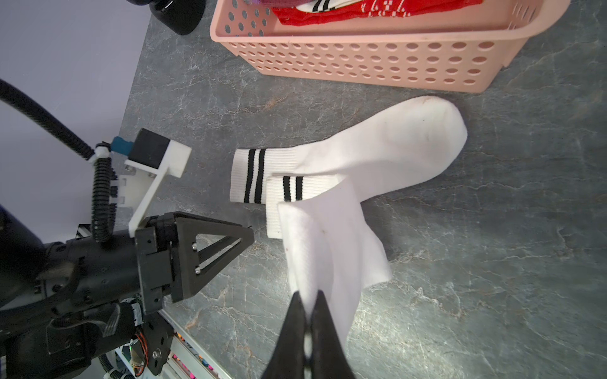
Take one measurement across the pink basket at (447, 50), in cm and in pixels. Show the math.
True size ≈ 26.7 cm
Edge pixels: (224, 46), (522, 46)
Apparent size = 522 − 224 = 298 px
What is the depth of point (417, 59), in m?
0.170
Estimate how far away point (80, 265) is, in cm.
16.0
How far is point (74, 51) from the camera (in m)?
0.428
